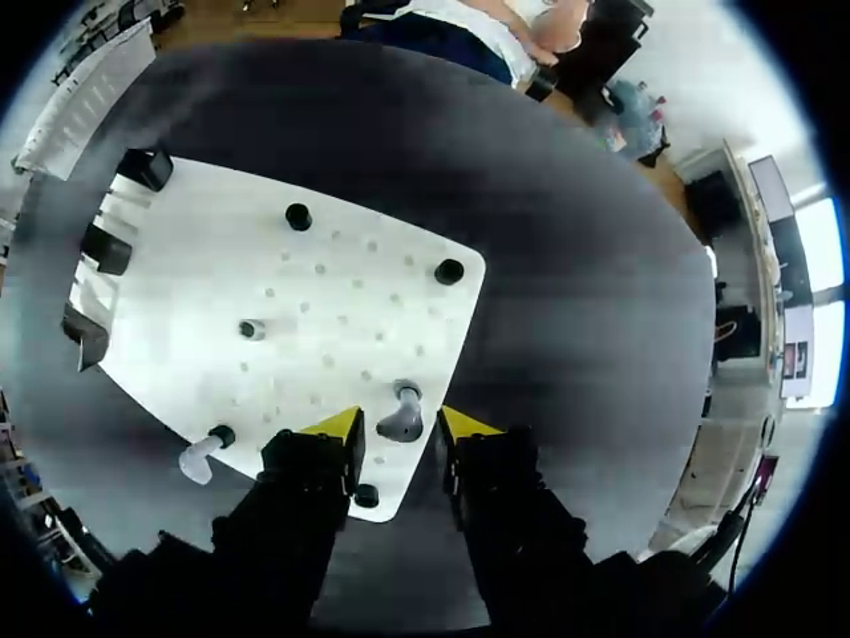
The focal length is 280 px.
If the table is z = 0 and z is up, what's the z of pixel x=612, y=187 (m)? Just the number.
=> 0.00
